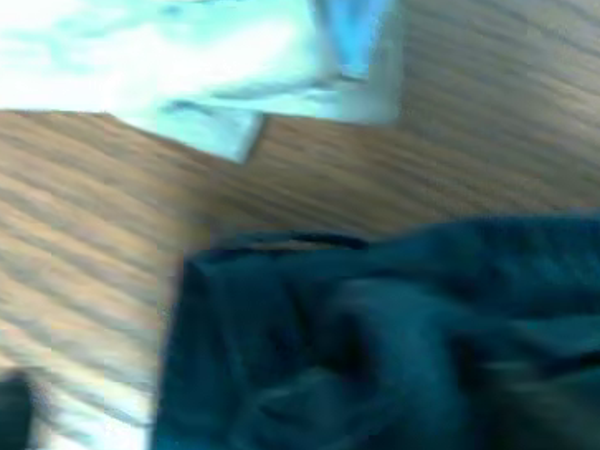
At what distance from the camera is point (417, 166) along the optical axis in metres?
0.176

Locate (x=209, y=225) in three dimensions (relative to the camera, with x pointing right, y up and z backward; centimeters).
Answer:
(-2.9, 0.0, -16.9)

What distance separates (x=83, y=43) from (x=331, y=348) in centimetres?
11.9

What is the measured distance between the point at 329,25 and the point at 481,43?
0.213ft

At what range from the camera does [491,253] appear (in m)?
0.166

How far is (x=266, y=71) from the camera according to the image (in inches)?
5.90

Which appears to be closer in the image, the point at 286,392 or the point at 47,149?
the point at 286,392

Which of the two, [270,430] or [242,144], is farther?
[242,144]

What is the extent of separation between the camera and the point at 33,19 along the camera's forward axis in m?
0.163

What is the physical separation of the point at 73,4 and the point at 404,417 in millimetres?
156

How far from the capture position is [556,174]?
0.178 metres

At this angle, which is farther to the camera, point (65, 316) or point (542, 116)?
point (542, 116)

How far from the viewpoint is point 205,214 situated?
0.557 ft

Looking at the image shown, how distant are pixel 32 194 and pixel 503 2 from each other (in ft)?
0.567

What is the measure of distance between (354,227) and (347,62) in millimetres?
52

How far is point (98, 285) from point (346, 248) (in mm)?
78

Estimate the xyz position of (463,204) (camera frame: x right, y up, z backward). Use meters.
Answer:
(0.052, 0.007, -0.175)

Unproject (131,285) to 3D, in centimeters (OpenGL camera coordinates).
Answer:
(-5.2, -1.9, -16.4)

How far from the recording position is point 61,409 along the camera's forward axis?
0.156 meters

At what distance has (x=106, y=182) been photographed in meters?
0.170

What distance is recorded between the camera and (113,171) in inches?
6.71
